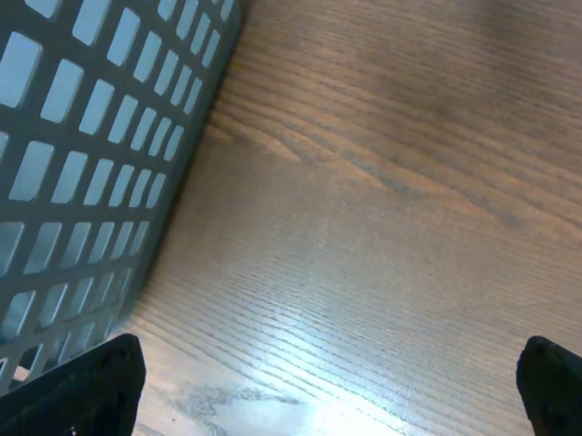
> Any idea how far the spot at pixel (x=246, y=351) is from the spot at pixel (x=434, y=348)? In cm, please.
15.1 cm
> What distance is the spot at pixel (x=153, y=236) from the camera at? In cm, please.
32.5 cm
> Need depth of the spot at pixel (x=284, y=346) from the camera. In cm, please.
32.1 cm
